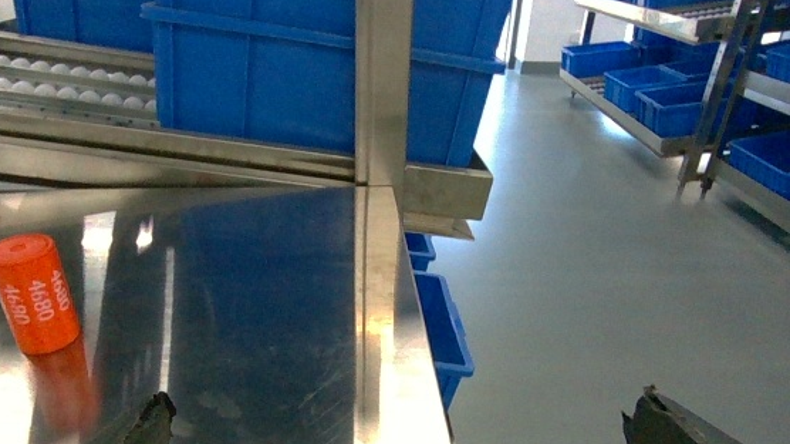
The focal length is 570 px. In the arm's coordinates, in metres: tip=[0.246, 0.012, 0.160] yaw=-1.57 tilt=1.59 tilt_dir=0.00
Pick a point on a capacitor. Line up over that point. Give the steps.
Capacitor: pixel (34, 296)
Where the gripper would land: below the image
Gap right in the image ≈ -0.243 m
Gap up in the image ≈ 0.279 m
Image right, in the arm's axes = (cos(yaw), sin(yaw)) = (cos(-1.57), sin(-1.57)) = (0.001, -1.000)
Image up, in the arm's axes = (-sin(yaw), cos(yaw)) = (1.000, 0.001)
Move = gap right × image right + gap up × image up = -0.243 × (0.001, -1.000) + 0.279 × (1.000, 0.001) = (0.279, 0.243) m
Target = tip + move = (0.246, 0.012) + (0.279, 0.243) = (0.525, 0.255) m
Length of the move = √(0.279² + 0.243²) = 0.370 m
Already lined up (within 0.02 m)? 0.370 ≥ 0.02, so no
